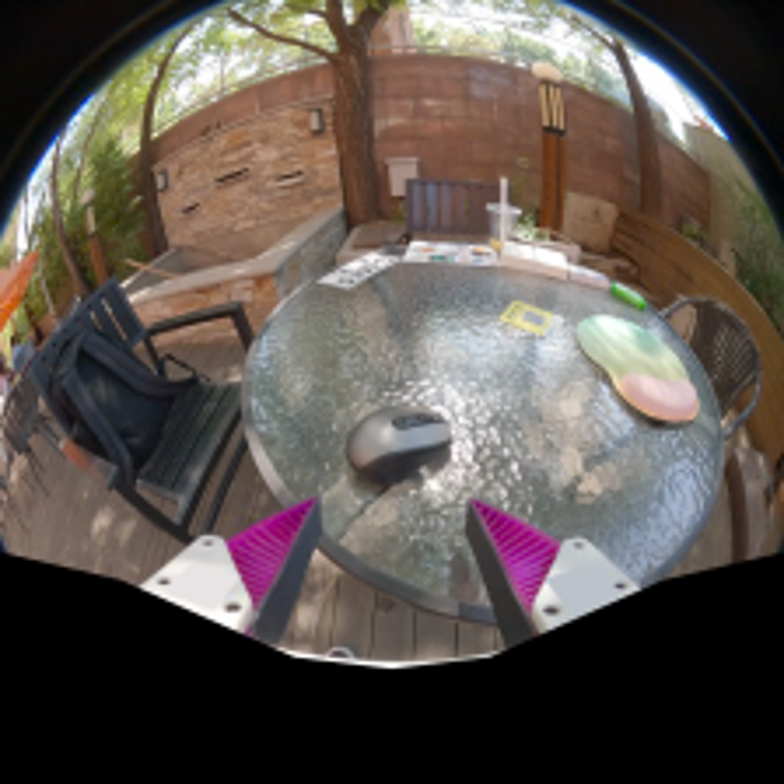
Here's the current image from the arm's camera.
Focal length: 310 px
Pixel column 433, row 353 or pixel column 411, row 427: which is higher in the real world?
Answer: Pixel column 411, row 427
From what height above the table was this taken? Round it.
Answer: About 22 centimetres
